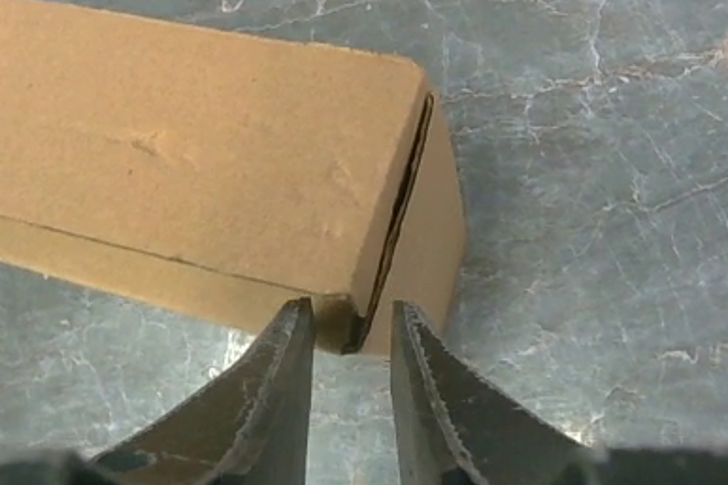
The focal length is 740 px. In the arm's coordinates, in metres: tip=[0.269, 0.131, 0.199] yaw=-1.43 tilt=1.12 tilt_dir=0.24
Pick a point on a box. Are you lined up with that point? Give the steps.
Box: pixel (219, 176)
Where the gripper would land if lowered straight down: (351, 318)
Error right in the picture ≈ -0.028 m
Error up in the picture ≈ 0.030 m
Picture right, in the arm's axes = (cos(yaw), sin(yaw)) = (cos(-1.43), sin(-1.43)) = (0.140, -0.990)
Picture up, in the arm's axes = (-sin(yaw), cos(yaw)) = (0.990, 0.140)
Move = error right × picture right + error up × picture up = -0.028 × (0.140, -0.990) + 0.030 × (0.990, 0.140) = (0.026, 0.032) m
Goal = tip + move = (0.269, 0.131) + (0.026, 0.032) = (0.295, 0.163) m
Length of the move = √(0.026² + 0.032²) = 0.041 m
Lined up (within 0.02 m)? 0.041 ≥ 0.02, so no
